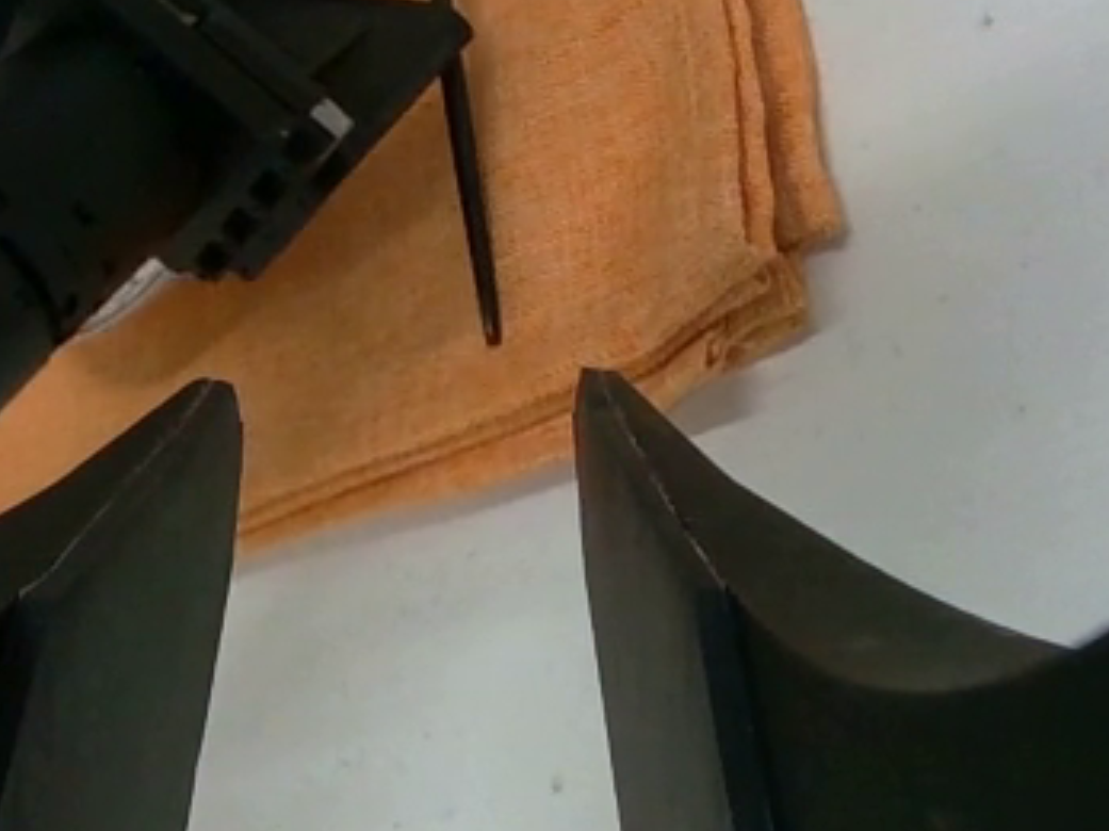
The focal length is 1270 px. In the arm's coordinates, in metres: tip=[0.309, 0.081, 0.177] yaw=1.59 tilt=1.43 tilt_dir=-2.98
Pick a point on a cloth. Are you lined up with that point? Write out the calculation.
Cloth: at (640, 62)
Where the gripper would land if it went straight down: (973, 605)
Error right in the picture ≈ -0.047 m
Error up in the picture ≈ 0.143 m
Picture right, in the arm's axes = (cos(yaw), sin(yaw)) = (cos(1.59), sin(1.59)) = (-0.019, 1.000)
Picture up, in the arm's axes = (-sin(yaw), cos(yaw)) = (-1.000, -0.019)
Move = error right × picture right + error up × picture up = -0.047 × (-0.019, 1.000) + 0.143 × (-1.000, -0.019) = (-0.142, -0.050) m
New position = tip + move = (0.309, 0.081) + (-0.142, -0.050) = (0.167, 0.031) m
Length of the move = √((-0.142)² + (-0.050)²) = 0.151 m
Lined up (within 0.02 m)? 0.151 ≥ 0.02, so no
